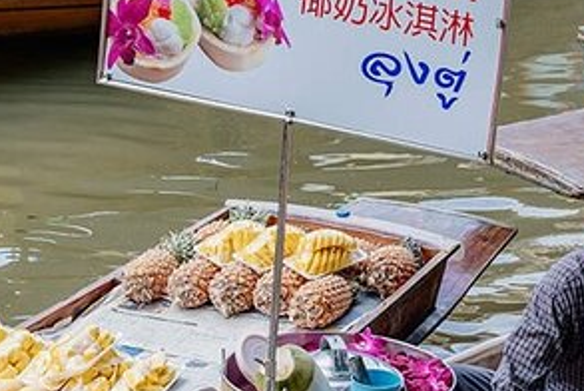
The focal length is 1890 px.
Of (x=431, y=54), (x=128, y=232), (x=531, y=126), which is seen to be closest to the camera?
(x=431, y=54)

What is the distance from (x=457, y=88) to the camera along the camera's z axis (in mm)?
3458

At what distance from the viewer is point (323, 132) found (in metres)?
9.04

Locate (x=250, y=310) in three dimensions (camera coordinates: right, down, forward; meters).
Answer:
(-0.12, 0.34, 5.60)

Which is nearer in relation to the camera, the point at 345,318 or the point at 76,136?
the point at 345,318

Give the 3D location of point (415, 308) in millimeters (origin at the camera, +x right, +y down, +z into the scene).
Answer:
(369, 336, 5622)

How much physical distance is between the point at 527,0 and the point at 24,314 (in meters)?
4.89

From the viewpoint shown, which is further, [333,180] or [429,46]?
[333,180]

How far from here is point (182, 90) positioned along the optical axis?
3.68m

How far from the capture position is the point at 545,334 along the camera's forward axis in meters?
4.36

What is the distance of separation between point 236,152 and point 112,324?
134 inches

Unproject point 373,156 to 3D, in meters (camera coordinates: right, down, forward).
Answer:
(0.38, -0.18, 8.74)

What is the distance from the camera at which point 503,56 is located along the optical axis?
3.46m

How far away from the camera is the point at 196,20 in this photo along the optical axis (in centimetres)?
363

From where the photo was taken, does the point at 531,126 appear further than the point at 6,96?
No

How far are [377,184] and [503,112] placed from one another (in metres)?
1.21

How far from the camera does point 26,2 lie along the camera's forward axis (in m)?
9.12

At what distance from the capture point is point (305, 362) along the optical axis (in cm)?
366

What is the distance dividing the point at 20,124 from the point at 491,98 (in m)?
6.00

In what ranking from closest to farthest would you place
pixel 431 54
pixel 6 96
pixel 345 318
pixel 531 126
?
pixel 431 54 → pixel 345 318 → pixel 531 126 → pixel 6 96

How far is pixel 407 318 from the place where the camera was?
5.57 meters

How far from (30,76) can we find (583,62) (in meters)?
2.90

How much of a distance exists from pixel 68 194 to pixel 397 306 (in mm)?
3166
